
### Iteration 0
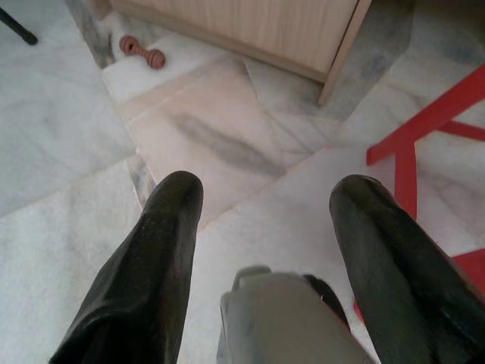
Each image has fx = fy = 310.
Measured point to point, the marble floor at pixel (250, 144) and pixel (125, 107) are 27.4 cm apart.

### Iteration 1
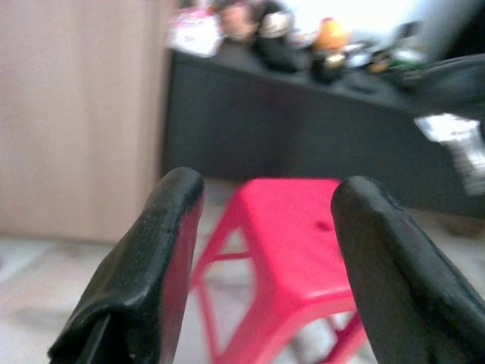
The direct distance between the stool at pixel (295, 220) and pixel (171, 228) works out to 49.0 cm.
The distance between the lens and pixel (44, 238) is 79.8 cm.
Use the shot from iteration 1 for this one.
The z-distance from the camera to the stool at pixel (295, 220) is 54.2 cm.
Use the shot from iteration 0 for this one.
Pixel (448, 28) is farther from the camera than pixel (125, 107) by 16.8 cm.

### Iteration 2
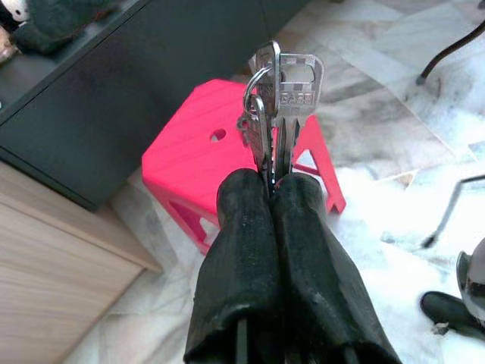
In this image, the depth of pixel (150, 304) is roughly 90.7 cm.
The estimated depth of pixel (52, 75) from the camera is 62.8 cm.
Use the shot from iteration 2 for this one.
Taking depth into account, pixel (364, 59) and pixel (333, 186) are 65.0 cm apart.

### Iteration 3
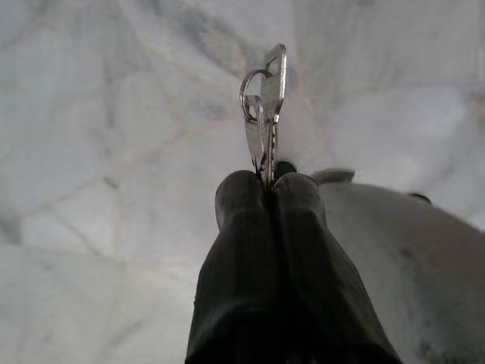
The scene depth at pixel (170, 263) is 67.4 cm.
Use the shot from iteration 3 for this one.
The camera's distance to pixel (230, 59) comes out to 62.5 cm.
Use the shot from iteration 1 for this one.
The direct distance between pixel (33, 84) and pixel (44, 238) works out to 46.1 cm.

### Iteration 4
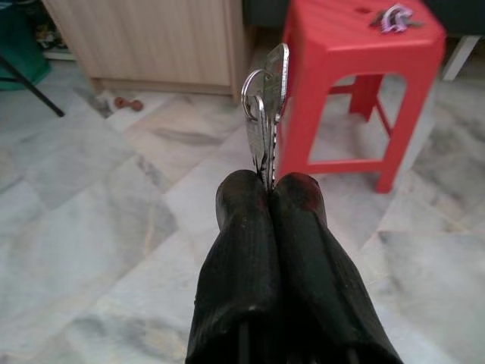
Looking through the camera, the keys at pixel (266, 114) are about 9.6 cm away.
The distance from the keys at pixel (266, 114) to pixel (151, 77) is 110.2 cm.
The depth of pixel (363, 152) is 97.1 cm.
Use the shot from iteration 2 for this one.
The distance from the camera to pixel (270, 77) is 8.9 cm.
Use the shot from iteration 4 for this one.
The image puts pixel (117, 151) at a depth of 101.5 cm.
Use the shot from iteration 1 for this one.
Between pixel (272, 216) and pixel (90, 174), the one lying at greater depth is pixel (90, 174).
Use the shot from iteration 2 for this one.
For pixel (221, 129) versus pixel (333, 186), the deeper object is pixel (333, 186).
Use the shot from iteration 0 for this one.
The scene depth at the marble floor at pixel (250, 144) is 61.5 cm.
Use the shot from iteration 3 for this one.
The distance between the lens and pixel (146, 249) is 67.2 cm.
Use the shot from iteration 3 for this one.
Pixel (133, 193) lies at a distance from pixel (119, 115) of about 17.0 cm.
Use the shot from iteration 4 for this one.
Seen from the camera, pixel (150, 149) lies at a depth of 101.7 cm.
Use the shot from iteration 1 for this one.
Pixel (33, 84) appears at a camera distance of 50.8 cm.
